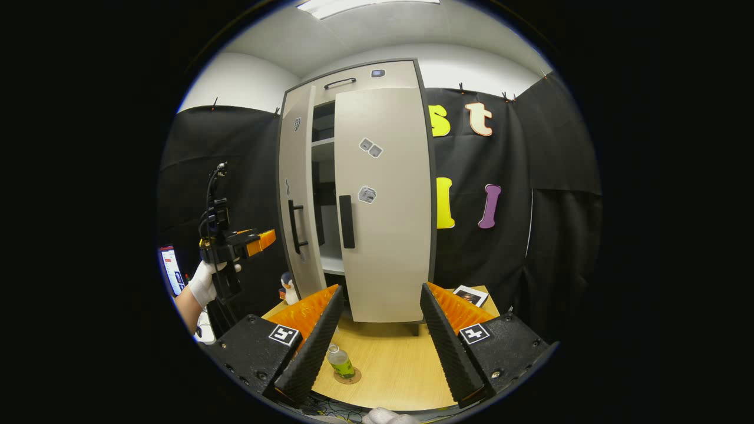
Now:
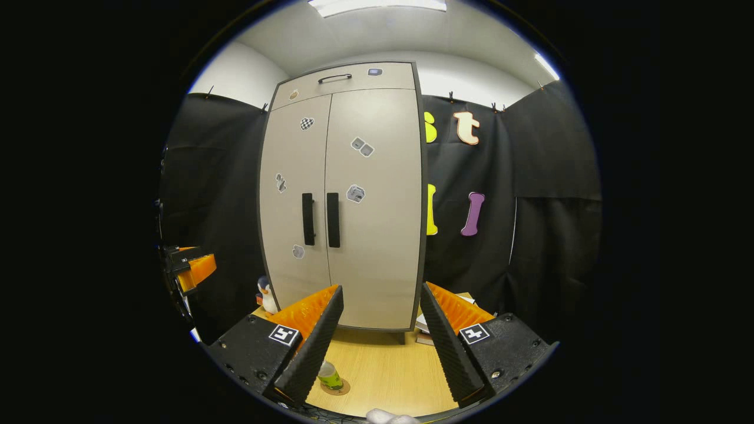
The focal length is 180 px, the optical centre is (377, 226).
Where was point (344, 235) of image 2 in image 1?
[358, 235]
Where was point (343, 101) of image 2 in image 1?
[349, 104]
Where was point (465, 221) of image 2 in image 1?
[482, 214]
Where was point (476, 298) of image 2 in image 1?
[491, 292]
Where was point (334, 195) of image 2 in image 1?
[347, 198]
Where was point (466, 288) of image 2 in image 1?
[483, 280]
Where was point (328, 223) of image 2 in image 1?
[343, 225]
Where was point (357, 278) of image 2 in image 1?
[372, 273]
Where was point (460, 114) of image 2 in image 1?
[472, 105]
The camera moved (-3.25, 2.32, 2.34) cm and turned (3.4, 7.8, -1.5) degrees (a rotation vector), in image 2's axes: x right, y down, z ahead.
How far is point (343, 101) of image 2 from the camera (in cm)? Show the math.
Same point in image 1: (349, 104)
Lens distortion: too large to triangulate
Estimated depth ≈ 37.3 cm
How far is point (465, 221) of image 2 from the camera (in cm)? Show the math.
Same point in image 1: (482, 214)
Lens distortion: too large to triangulate
Estimated depth ≈ 97.6 cm
